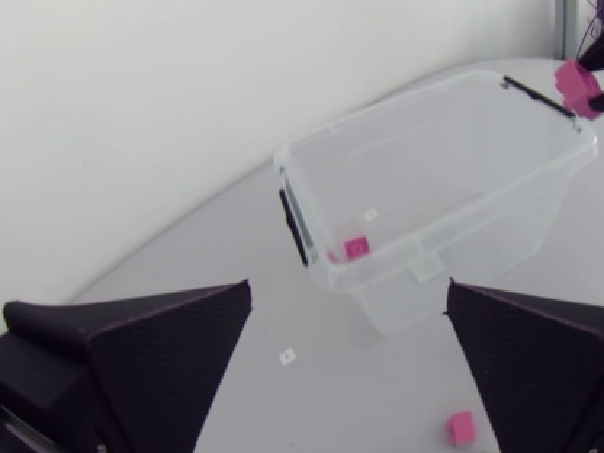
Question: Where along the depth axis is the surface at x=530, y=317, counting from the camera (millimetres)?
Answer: 56 mm

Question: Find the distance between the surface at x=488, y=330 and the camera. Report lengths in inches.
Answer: 2.9 in

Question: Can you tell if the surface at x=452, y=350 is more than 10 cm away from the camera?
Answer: Yes

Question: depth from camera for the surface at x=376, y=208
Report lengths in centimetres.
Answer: 40.0 cm

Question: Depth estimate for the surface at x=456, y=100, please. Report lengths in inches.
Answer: 13.4 in

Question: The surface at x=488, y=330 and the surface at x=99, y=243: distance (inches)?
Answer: 26.8 in

